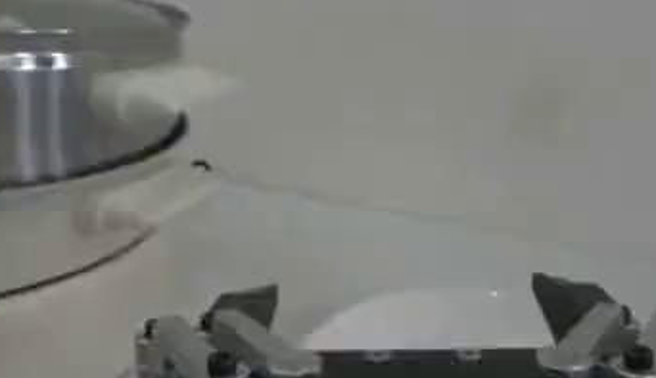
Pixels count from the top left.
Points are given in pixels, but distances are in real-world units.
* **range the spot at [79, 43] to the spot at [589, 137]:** 50.6 cm
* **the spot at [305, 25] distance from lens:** 68.0 cm
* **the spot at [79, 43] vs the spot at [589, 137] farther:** The spot at [589, 137]
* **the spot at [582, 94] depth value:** 62.0 cm
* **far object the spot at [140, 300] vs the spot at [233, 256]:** The spot at [233, 256]
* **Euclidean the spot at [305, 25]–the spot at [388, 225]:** 23.2 cm
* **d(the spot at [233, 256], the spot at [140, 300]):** 18.6 cm
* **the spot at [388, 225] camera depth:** 68.4 cm
